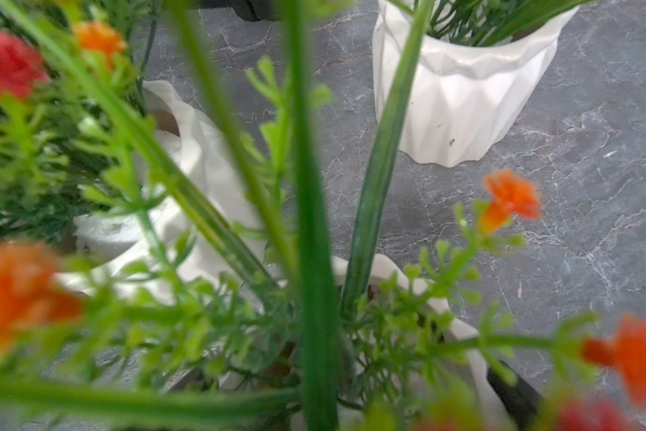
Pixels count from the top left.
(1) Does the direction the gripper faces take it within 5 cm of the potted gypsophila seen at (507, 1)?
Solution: nope
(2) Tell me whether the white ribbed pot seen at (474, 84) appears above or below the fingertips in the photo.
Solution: above
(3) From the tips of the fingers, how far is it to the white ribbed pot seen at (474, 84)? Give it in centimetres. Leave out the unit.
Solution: 12.1
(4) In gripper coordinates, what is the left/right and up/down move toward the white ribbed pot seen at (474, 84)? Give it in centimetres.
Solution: 5.1 to the right; 7.7 up
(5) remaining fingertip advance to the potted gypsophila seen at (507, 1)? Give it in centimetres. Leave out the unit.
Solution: 7.1
